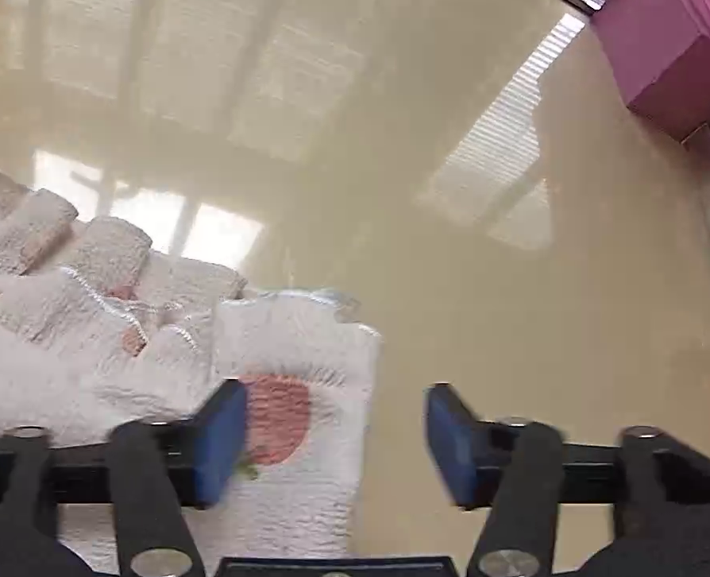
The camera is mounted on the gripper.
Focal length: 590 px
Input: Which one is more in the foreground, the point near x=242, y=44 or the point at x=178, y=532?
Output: point at x=178, y=532
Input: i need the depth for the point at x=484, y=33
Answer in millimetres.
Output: 392
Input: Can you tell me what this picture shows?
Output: A gripper with two dark fingers hovers over a rumpled, pale fluffy cloth with a reddish printed pattern, lying on a shiny beige surface that reflects bright windows.
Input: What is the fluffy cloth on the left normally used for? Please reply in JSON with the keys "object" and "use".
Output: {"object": "towel-like cloth", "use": "drying or wiping things"}
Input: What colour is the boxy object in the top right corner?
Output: Pinkish purple
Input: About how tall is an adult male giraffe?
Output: An adult male giraffe is usually around 5 to 5.5 metres tall.
